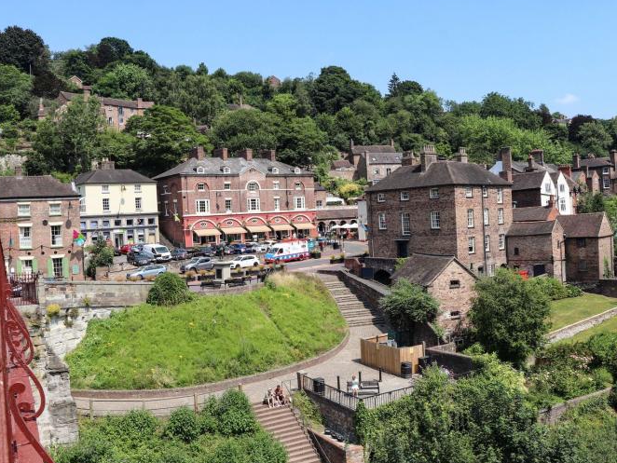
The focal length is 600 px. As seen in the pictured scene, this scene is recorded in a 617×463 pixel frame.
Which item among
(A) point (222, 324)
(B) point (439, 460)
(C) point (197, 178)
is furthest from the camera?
(C) point (197, 178)

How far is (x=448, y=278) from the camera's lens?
35652 millimetres

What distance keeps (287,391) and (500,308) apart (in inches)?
495

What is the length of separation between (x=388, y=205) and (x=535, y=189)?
1711 centimetres

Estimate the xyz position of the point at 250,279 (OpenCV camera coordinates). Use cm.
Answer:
(-364, 297, 3723)

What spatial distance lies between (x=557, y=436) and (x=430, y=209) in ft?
81.1

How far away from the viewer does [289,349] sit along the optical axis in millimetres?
30605

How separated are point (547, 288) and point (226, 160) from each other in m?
35.8

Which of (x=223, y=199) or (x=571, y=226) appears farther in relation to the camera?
(x=223, y=199)

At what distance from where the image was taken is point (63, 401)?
21.4m

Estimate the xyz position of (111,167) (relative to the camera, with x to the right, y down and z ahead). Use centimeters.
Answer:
(-1983, -647, 5970)

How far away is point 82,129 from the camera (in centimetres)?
6635

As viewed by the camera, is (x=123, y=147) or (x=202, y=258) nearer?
(x=202, y=258)

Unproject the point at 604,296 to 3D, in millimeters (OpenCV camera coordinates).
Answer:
(21472, 4735, 43438)

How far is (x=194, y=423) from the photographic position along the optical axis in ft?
73.0

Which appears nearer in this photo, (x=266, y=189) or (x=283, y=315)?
(x=283, y=315)

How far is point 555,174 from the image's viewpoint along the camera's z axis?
203 feet

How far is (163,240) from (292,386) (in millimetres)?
36975

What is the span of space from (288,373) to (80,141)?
47301 millimetres

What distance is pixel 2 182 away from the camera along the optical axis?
1655 inches

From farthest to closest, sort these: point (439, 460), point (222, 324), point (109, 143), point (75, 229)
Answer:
1. point (109, 143)
2. point (75, 229)
3. point (222, 324)
4. point (439, 460)

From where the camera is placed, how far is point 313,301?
36.9 m

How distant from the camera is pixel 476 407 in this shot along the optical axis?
75.3ft
